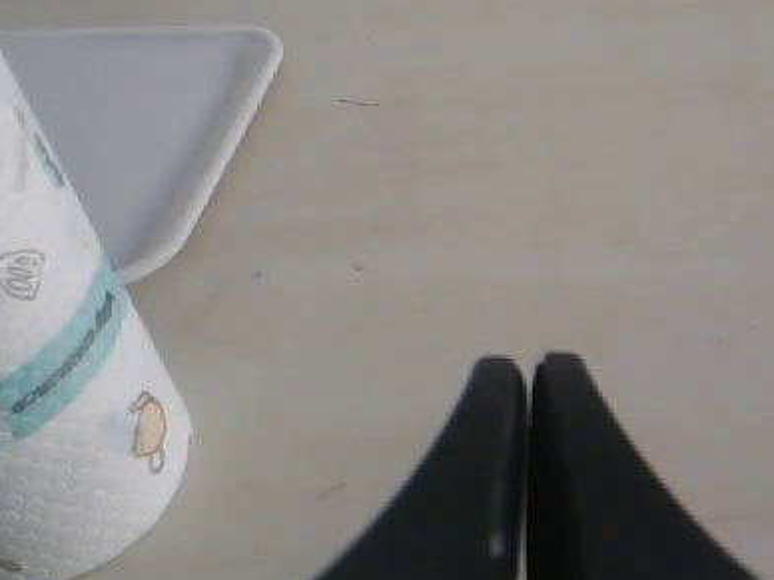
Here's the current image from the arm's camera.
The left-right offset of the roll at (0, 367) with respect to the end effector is 13cm to the left.
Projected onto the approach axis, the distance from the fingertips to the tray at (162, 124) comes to 34cm.
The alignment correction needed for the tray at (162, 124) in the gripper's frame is 17cm to the left and 7cm down.
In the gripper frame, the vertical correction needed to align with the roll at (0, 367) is 6cm down.
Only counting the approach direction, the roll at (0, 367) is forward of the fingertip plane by 11cm.
